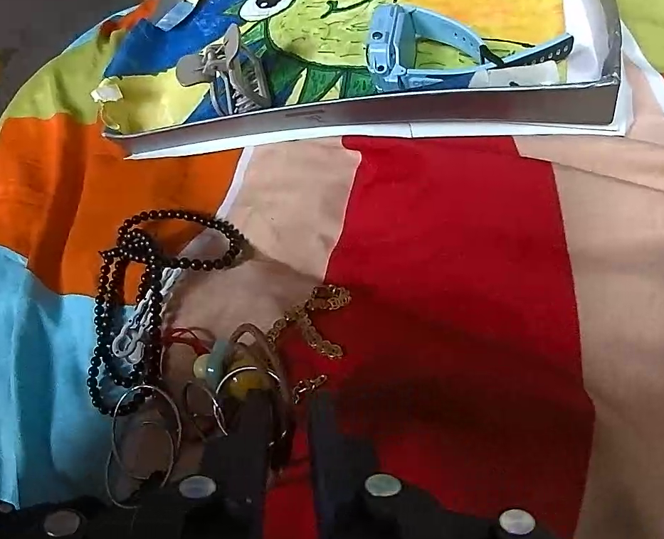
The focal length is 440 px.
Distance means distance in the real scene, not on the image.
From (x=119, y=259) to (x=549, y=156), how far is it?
237 millimetres

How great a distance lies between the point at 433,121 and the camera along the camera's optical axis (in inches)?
8.47

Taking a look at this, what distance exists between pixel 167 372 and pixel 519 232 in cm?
17.1

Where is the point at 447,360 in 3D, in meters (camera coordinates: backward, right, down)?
(-0.154, 0.043, 0.033)

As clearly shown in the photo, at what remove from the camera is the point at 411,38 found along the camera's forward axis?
21.6 centimetres

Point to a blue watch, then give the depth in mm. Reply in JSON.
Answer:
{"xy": [408, 38], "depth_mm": 210}

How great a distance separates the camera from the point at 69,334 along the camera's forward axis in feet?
0.744

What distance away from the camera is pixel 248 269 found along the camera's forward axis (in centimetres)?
22.0

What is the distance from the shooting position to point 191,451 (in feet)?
0.539

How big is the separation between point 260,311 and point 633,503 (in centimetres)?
16.4

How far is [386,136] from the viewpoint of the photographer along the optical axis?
0.753 ft

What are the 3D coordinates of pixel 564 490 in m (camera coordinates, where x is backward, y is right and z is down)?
(-0.111, 0.075, 0.067)

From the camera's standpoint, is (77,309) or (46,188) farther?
(46,188)

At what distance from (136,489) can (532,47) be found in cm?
28.6

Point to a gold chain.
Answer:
(314, 329)

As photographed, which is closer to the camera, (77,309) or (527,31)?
(527,31)

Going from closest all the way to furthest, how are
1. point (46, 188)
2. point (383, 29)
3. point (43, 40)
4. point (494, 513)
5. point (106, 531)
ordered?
point (106, 531)
point (494, 513)
point (383, 29)
point (46, 188)
point (43, 40)

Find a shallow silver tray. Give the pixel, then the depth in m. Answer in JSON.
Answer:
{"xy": [365, 120], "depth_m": 0.227}

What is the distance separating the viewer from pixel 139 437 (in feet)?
0.589

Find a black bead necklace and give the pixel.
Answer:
(109, 308)

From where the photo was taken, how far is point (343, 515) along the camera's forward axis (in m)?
0.071
